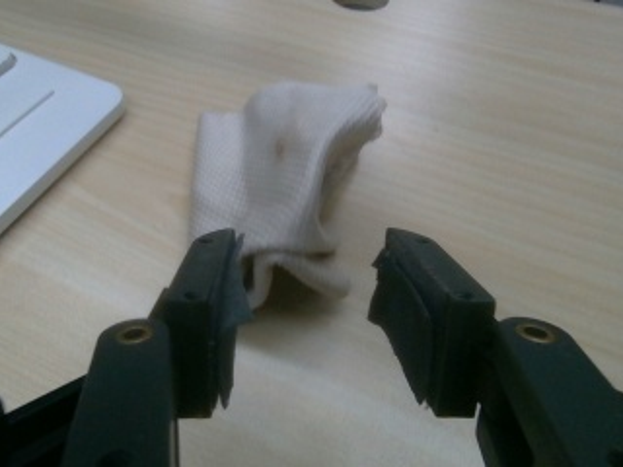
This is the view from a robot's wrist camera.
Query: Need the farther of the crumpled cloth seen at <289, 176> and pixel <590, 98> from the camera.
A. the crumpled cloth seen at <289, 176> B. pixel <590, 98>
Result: B
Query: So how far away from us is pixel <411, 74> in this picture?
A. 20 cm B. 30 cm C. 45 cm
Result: B
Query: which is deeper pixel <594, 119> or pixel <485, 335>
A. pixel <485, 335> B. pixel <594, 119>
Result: B
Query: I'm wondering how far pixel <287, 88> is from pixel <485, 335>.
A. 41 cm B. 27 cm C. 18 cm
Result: C
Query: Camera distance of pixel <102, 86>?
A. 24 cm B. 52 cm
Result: A
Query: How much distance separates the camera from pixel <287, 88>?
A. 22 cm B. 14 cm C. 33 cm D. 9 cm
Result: A
